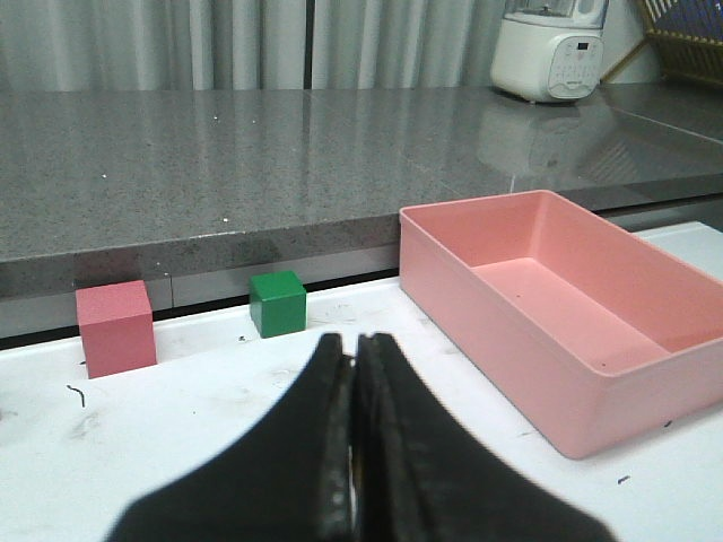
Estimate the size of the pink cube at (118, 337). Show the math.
Physical size ≈ 8.2 cm
Edges: (109, 285), (124, 371)
Apparent size = √((124 - 109)² + (371 - 285)²) = 87 px
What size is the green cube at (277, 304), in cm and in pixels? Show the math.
Physical size ≈ 6.6 cm
Edges: (277, 272), (277, 334)
Apparent size = 334 - 272 = 62 px
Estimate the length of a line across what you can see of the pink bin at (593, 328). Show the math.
Physical size ≈ 31.7 cm
Edges: (478, 199), (685, 413)
Apparent size = √((685 - 478)² + (413 - 199)²) = 298 px
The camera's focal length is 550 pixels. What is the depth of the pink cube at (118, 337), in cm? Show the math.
Depth = focal length × physical size / apparent size = 550 × 8.2 / 87 = 51.8 cm
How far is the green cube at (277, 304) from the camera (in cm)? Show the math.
Depth = focal length × physical size / apparent size = 550 × 6.6 / 62 = 58.5 cm
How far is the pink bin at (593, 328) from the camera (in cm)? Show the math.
Depth = focal length × physical size / apparent size = 550 × 31.7 / 298 = 58.5 cm
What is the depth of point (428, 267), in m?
0.61
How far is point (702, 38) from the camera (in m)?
1.51
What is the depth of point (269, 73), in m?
1.20
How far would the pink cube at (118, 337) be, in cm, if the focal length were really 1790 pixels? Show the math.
Depth = focal length × physical size / apparent size = 1790 × 8.2 / 87 = 168.7 cm
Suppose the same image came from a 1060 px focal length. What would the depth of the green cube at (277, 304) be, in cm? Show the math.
Depth = focal length × physical size / apparent size = 1060 × 6.6 / 62 = 112.8 cm
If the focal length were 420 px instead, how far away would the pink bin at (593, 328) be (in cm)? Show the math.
Depth = focal length × physical size / apparent size = 420 × 31.7 / 298 = 44.7 cm
